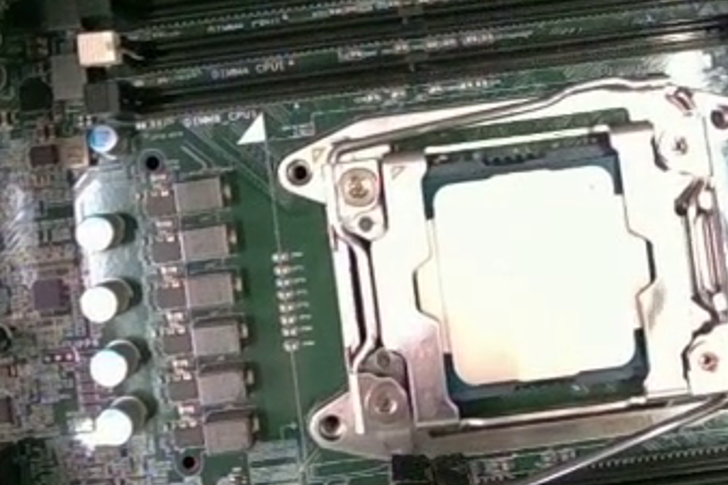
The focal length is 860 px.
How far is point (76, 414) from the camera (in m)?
0.187
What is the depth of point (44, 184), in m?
0.189
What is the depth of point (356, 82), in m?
0.188
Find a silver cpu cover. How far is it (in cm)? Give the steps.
Location: (533, 240)
Edge pixels: (338, 298), (722, 242)
Size in the image = √((722 − 338)² + (298 − 242)²) = 388 px
Physical size ≈ 8.3 cm
Depth = focal length × physical size ÷ size in the image = 860 × 8.3 ÷ 388 = 18.4 cm
